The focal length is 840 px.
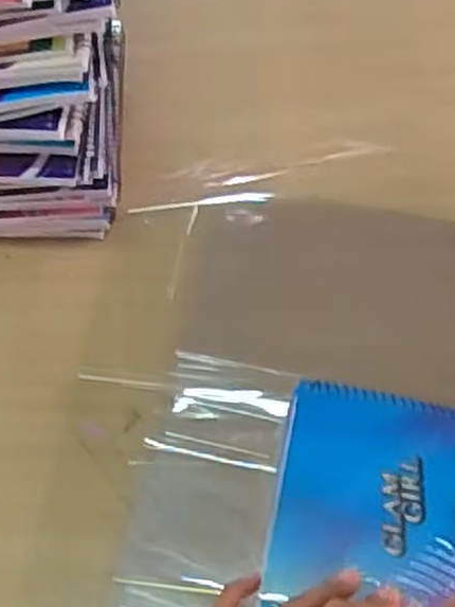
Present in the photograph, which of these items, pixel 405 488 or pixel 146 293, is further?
pixel 146 293

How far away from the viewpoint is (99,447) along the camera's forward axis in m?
0.596

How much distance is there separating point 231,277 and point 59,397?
175mm

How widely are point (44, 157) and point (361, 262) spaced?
11.17 inches

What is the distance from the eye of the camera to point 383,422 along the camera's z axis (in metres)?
0.553

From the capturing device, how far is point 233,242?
2.295 feet

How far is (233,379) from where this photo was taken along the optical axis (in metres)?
0.603

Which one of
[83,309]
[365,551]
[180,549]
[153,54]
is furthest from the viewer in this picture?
[153,54]

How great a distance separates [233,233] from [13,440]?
248mm

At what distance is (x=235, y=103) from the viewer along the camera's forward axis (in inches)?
30.83

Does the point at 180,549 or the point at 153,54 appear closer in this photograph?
the point at 180,549

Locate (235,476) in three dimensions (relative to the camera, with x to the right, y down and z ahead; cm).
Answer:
(0.5, 12.3, 59.4)

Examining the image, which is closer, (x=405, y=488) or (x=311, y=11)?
(x=405, y=488)

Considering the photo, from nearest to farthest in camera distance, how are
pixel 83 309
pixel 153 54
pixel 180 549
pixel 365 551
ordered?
1. pixel 365 551
2. pixel 180 549
3. pixel 83 309
4. pixel 153 54

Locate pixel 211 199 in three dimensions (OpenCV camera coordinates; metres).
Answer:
(-0.015, -0.089, 0.718)

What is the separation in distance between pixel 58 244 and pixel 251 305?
0.168m

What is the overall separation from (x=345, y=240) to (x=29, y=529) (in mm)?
349

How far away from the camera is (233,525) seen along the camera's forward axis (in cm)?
58.0

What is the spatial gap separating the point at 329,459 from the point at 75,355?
21.0cm

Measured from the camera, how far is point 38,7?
46.8 centimetres

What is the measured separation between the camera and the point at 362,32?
0.830 metres

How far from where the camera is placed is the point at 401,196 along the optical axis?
2.409 feet

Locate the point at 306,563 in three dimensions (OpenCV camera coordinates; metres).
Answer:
(0.048, 0.159, 0.512)
